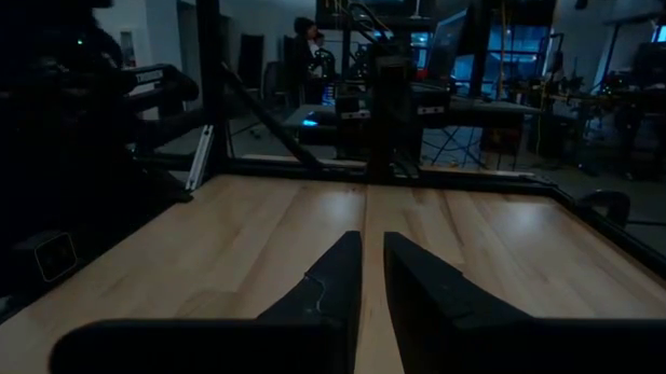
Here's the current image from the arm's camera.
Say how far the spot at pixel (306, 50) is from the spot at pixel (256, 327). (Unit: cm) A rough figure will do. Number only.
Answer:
524
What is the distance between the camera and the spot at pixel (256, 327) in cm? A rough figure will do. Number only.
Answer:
4
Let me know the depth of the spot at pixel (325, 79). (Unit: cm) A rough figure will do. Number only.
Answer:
484
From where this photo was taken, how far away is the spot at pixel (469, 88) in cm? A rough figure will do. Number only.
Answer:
118
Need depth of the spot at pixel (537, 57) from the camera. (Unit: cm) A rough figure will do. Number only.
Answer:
487
